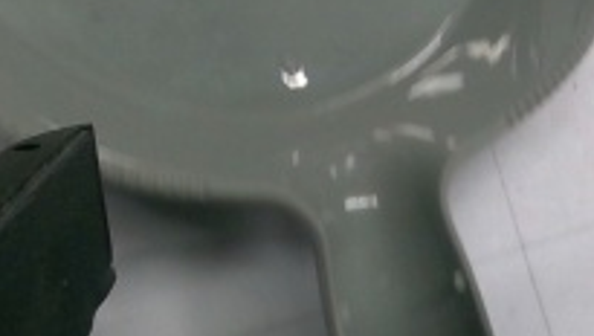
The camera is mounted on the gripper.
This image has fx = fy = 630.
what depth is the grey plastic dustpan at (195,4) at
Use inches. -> Roughly 5.9 inches from the viewpoint.
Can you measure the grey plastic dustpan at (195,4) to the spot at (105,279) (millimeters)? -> They're about 78 millimeters apart.
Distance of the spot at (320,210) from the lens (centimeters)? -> I'd estimate 13.9 centimeters.
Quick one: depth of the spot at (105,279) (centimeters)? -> About 9.4 centimeters from the camera.
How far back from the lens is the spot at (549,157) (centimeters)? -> The camera is 15.8 centimeters from the spot at (549,157).
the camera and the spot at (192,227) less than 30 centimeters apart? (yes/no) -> yes
